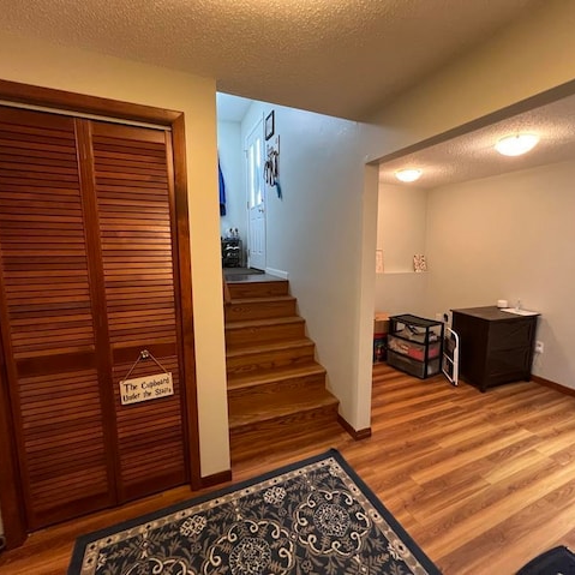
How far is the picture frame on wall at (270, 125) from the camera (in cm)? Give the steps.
Edge pixels: (269, 112), (269, 139)
Real span ≈ 32.1 cm
Span in the image = 139 − 112 = 27 px
Focal length ≈ 310 px
Distance = focal length × real span / span in the image = 310 × 32.1 / 27 = 368.6 cm
